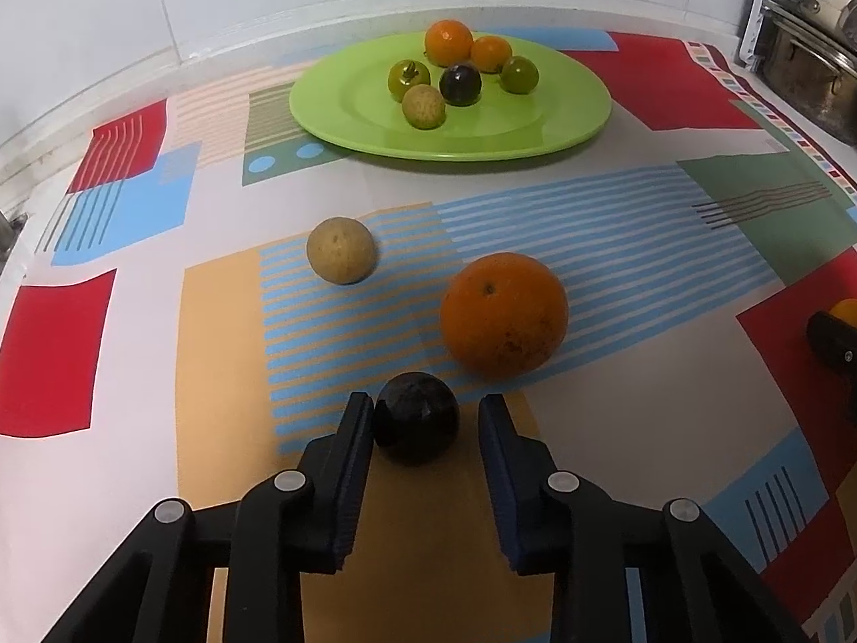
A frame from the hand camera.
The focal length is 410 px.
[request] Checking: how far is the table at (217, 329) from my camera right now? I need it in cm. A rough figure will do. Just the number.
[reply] 15
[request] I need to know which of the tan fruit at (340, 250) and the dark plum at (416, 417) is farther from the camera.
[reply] tan fruit
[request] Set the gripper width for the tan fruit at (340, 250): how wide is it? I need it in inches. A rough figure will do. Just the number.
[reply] 1
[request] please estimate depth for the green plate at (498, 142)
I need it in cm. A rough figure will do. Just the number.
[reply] 21
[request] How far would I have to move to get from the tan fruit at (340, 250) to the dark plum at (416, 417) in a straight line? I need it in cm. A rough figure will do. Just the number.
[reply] 7
